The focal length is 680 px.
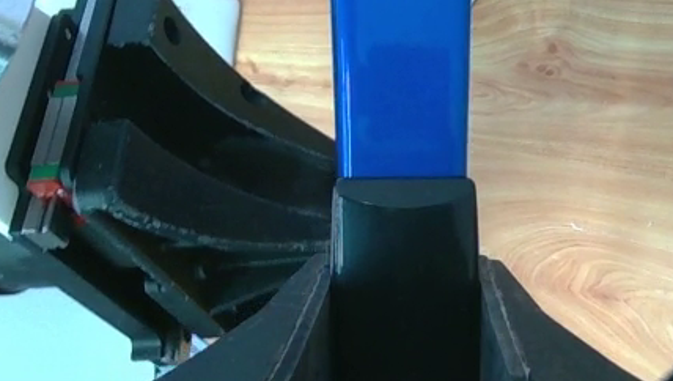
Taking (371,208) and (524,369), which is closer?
(524,369)

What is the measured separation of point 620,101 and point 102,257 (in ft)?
0.714

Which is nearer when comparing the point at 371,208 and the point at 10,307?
the point at 371,208

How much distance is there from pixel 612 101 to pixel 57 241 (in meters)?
0.229

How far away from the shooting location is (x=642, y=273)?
27.6cm

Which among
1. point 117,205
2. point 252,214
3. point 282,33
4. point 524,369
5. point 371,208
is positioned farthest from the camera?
point 282,33

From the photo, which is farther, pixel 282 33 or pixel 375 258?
pixel 282 33

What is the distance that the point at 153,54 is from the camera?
173 millimetres

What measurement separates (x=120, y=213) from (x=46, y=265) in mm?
32

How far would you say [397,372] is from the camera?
0.404 ft

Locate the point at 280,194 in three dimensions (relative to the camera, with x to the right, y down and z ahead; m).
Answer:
(-0.016, 0.001, 0.203)

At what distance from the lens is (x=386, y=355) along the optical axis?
0.123 m

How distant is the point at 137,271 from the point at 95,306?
0.048 feet

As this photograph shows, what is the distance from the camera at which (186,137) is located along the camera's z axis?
193mm

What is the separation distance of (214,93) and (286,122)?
28 millimetres

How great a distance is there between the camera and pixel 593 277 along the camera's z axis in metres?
0.296

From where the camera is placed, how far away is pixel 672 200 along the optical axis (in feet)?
0.866

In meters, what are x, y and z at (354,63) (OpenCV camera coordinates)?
(0.004, -0.023, 0.124)

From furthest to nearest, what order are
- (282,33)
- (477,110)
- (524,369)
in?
1. (282,33)
2. (477,110)
3. (524,369)

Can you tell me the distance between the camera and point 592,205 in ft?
0.973

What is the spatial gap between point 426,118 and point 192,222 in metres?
0.075

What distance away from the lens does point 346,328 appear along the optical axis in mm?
124

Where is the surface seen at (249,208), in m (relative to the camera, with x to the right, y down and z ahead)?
(-0.023, 0.005, 0.189)
